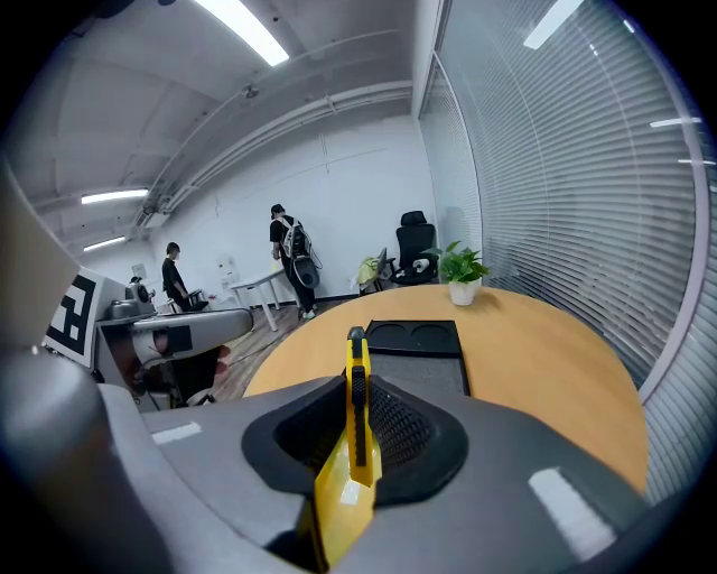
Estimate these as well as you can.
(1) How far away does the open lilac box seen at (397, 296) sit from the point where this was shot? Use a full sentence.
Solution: I can't answer that: there isn't an open lilac box in the photo.
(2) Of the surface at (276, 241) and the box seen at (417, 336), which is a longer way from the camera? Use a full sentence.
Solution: Comparing how far the surface at (276, 241) and the box seen at (417, 336) are from the camera, the farther is the surface at (276, 241).
